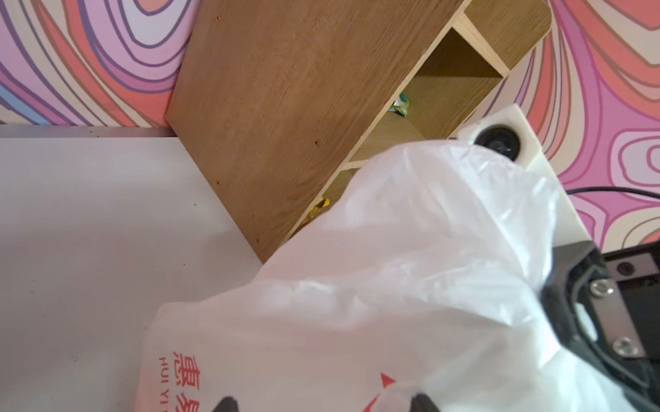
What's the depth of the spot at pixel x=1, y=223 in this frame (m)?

0.279 m

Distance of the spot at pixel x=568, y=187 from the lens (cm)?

56.7 cm

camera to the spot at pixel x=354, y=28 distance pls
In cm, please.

30.2 cm

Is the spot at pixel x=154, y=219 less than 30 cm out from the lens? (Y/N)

N

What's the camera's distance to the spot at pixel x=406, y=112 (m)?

0.592 m

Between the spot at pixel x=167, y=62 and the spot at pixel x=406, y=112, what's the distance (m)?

0.382 m

